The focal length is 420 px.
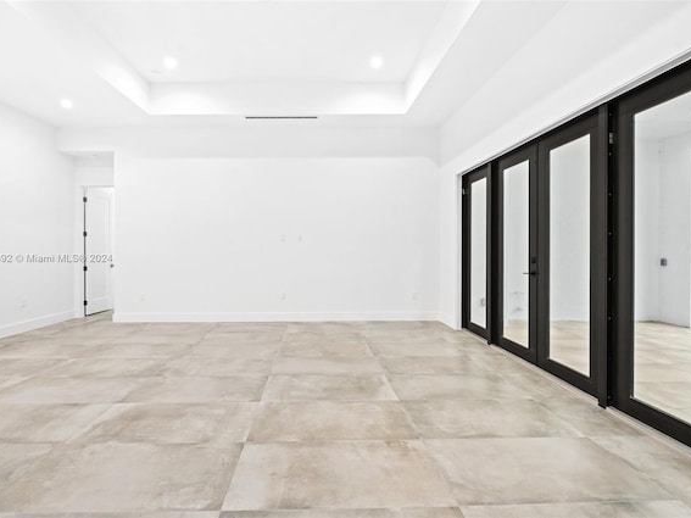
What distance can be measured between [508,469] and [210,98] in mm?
6999

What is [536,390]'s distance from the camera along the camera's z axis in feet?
12.9

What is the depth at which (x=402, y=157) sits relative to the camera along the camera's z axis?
808 centimetres

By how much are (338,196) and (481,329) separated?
11.9 feet

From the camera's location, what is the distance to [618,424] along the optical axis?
311cm

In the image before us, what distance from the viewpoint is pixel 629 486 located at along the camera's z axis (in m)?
2.28

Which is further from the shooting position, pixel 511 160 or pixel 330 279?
pixel 330 279

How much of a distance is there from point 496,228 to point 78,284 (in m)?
8.18

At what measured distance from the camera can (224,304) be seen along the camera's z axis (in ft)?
26.4

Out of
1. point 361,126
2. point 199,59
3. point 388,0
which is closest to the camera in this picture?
point 388,0

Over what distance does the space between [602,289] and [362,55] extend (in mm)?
4634

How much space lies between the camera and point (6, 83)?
5.87 metres

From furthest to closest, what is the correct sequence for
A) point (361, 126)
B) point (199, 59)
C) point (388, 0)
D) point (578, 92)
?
1. point (361, 126)
2. point (199, 59)
3. point (388, 0)
4. point (578, 92)

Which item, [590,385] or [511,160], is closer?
[590,385]

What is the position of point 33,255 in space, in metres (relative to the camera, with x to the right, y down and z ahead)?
(-5.48, -0.07, 7.34)

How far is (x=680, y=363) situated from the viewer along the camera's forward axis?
3.08m

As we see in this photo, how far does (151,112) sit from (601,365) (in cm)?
742

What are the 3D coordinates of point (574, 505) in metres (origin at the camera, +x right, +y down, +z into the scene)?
(1.16, 1.25, 2.11)

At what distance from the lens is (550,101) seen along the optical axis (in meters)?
4.21

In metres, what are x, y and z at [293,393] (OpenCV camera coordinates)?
(-0.48, 1.24, 3.85)

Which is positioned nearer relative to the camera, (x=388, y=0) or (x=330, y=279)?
(x=388, y=0)

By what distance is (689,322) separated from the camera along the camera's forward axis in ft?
10.3

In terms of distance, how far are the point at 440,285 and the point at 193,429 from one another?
19.2ft
